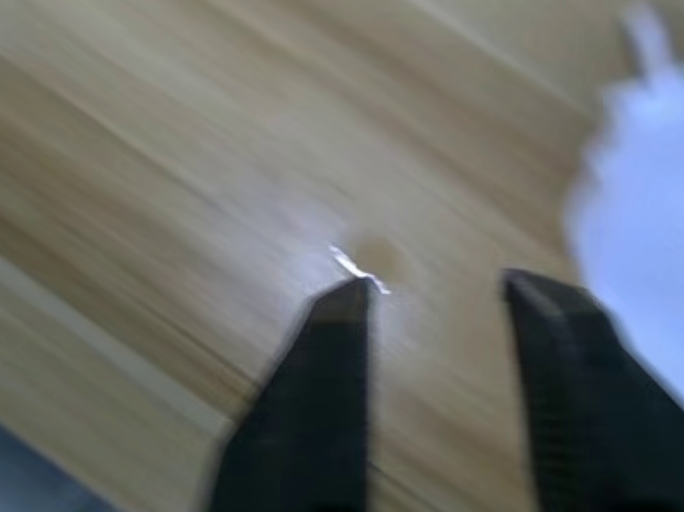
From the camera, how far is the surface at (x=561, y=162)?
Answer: It's roughly 0.164 meters from the lens.
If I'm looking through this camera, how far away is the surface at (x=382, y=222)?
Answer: That's 0.176 meters.
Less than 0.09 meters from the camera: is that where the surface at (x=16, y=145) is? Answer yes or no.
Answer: no
